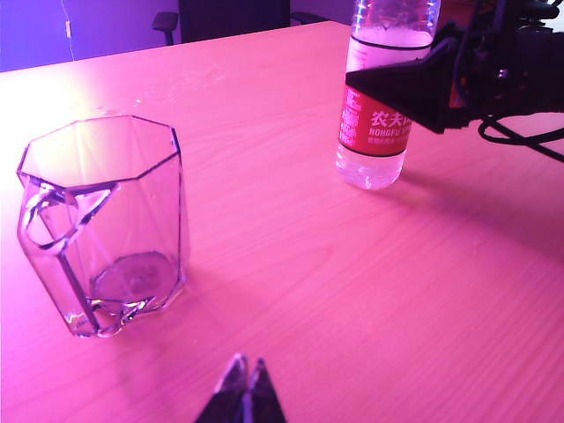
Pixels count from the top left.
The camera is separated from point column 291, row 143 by 44.5 centimetres.
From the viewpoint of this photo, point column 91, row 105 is 50.5 centimetres away.
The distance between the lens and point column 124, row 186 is 18.6 centimetres.
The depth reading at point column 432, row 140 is 46.1 centimetres.
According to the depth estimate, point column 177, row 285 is 26.0 centimetres from the camera.
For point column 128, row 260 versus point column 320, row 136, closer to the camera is point column 128, row 260.
